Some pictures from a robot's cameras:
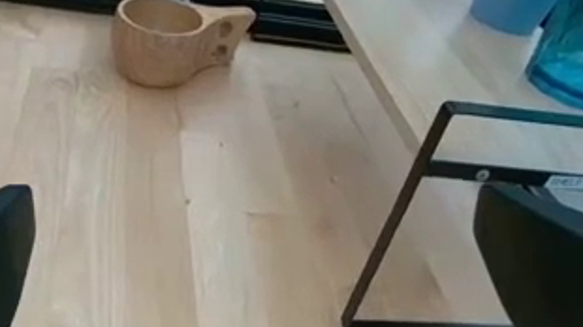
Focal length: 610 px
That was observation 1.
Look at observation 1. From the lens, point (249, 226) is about forty-eight centimetres away.
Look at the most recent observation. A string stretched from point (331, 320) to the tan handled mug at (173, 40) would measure twenty-eight centimetres.
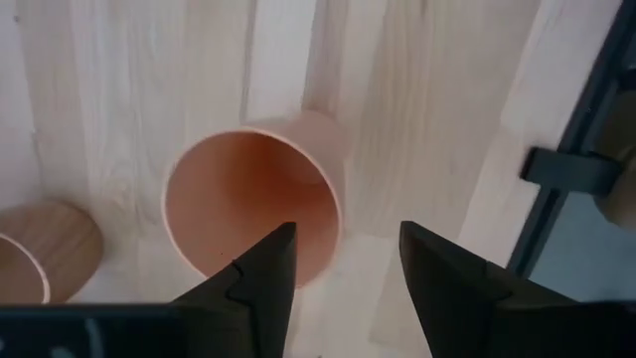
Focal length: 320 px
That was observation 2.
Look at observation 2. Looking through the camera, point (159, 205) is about twenty-nine centimetres away.
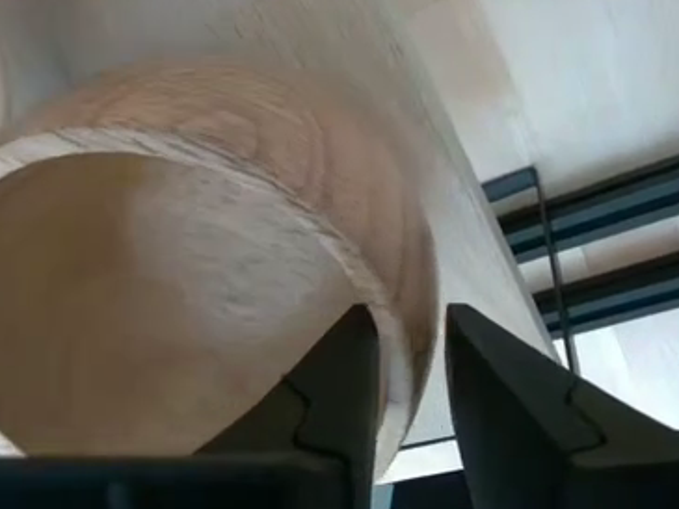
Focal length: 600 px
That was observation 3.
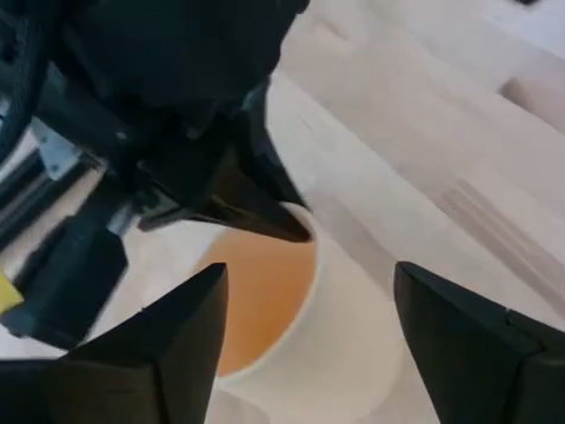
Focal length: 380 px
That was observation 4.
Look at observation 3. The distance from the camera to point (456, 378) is ten centimetres.
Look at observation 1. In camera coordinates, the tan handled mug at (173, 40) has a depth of fifty-five centimetres.
